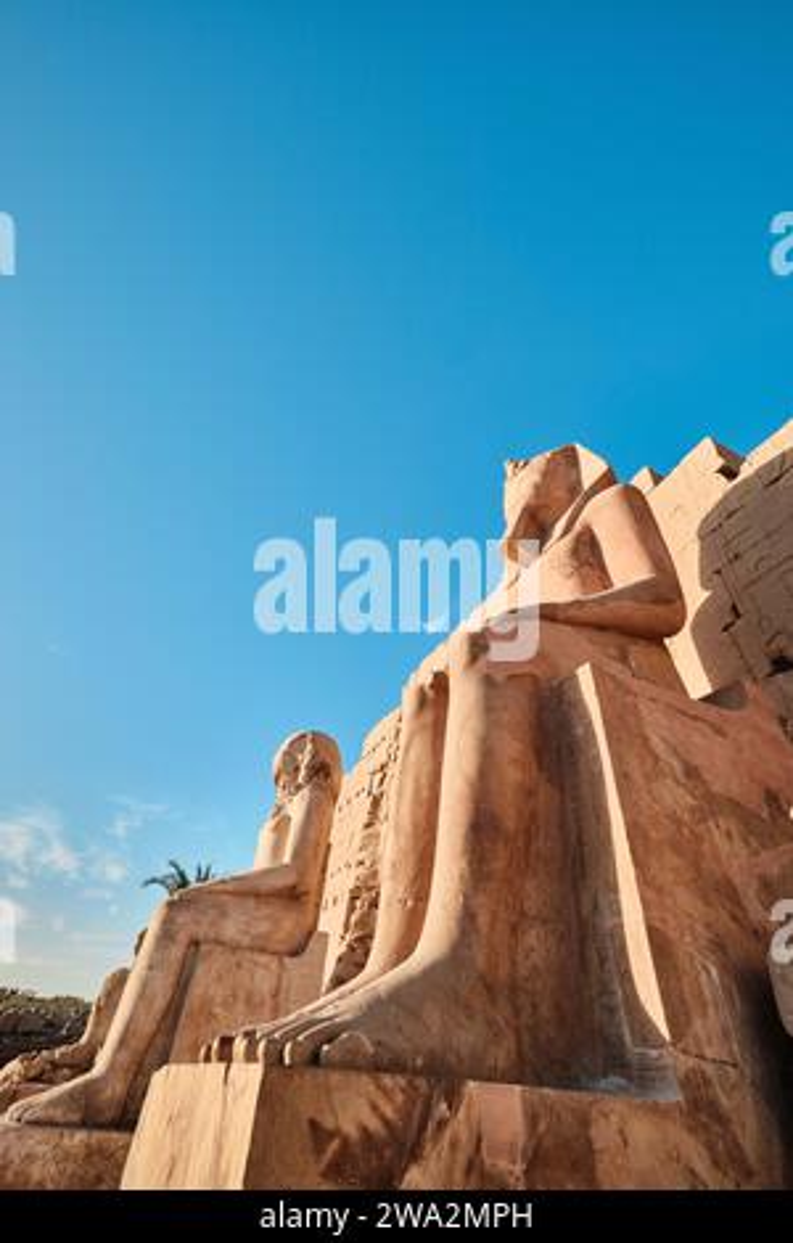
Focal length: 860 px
Relative to the camera, the statue base seen at column 408, row 1133 sits at a depth of 3.3 m.
